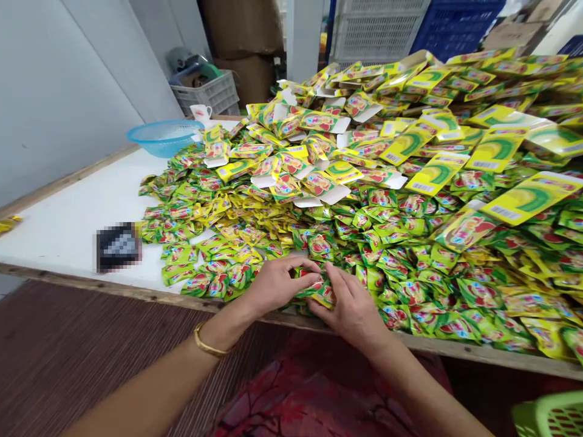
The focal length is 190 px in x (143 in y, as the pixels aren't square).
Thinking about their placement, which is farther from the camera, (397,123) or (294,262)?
(397,123)

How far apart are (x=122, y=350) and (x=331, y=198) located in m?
1.21

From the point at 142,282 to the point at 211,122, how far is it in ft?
3.69

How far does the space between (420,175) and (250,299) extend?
42.5 centimetres

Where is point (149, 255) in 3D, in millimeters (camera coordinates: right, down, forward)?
(-312, 108, 411)

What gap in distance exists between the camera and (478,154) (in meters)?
0.38

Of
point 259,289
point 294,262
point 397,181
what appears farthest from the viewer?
point 397,181

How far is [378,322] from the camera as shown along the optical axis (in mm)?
245

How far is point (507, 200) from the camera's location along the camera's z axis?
324 millimetres

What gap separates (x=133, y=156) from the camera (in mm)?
746

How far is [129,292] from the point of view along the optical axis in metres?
0.33

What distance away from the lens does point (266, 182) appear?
16.00 inches

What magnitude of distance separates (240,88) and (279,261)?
8.127 feet

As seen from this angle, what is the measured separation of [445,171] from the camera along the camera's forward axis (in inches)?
14.83

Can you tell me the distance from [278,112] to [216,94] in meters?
1.47

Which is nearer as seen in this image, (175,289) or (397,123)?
(175,289)

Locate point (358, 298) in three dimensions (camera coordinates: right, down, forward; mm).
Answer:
(91, 143, 258)

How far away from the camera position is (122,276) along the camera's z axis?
1.238 feet

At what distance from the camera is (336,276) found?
0.28 m

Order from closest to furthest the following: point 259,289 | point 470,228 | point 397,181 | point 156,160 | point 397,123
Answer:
point 259,289 < point 470,228 < point 397,181 < point 397,123 < point 156,160

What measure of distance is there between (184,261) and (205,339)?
23.8 cm

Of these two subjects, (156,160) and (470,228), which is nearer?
(470,228)

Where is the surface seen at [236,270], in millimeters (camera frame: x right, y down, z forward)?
(-107, 137, 369)
